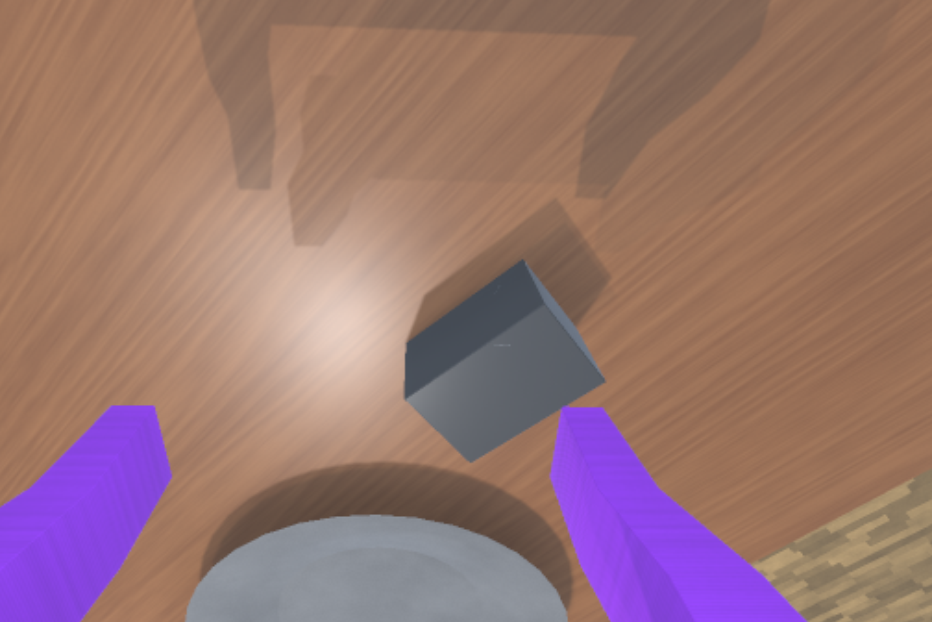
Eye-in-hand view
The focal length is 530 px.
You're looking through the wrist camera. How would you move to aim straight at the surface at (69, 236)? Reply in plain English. Lining the jaws up with the surface at (69, 236) requires a translation of 4.1 in left and 1.0 in up.
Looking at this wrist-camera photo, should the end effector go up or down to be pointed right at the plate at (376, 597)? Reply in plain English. In image space, the end effector points at the plate at (376, 597) after moving down.
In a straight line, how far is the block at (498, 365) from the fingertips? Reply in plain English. The separation between the fingertips and the block at (498, 365) measures 2.3 in.
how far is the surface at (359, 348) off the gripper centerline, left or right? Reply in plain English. The left/right displacement of the surface at (359, 348) relative to the tool tip is 0.3 in left.
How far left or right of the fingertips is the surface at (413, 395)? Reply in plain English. Taken left-right from the claw, the surface at (413, 395) is located 0.5 in right.
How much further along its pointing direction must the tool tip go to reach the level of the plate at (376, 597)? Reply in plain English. The plate at (376, 597) lies ahead of the gripper tips, along the gripper axis, by 3.2 in.
